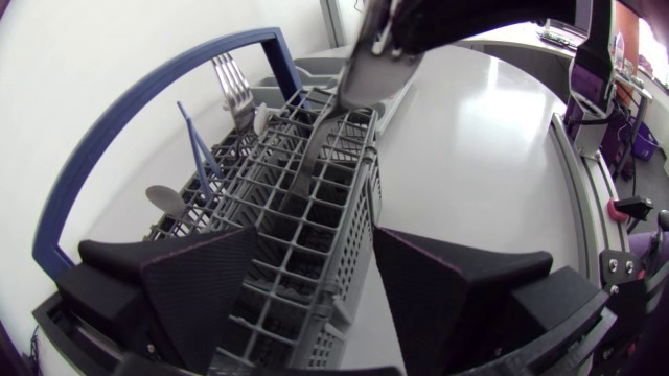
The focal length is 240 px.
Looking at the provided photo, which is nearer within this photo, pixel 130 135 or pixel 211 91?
pixel 130 135

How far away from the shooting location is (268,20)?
0.814 meters

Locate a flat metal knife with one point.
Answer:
(358, 78)

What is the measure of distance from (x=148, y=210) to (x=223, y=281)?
0.430 meters

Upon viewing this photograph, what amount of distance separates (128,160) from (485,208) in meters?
0.770

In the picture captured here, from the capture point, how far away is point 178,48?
53.9cm

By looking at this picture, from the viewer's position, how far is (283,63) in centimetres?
19.9

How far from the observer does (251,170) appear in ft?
0.540

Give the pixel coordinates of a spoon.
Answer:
(163,198)

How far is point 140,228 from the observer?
13.20 inches

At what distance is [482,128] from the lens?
32.5cm

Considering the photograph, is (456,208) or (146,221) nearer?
(456,208)

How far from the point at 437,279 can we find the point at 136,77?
0.727m

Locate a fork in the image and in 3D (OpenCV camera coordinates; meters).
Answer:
[224,79], at (-0.080, -0.072, 0.167)

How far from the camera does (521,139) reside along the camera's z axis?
286 mm

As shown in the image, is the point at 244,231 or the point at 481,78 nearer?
the point at 244,231

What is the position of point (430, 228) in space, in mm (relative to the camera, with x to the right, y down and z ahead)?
(113, 62, 232)

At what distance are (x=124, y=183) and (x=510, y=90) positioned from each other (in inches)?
39.38

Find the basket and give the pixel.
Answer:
[303,240]

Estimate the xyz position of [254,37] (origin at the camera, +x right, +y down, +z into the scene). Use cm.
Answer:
(-5.2, -10.0, 15.2)

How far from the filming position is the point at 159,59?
49.8cm
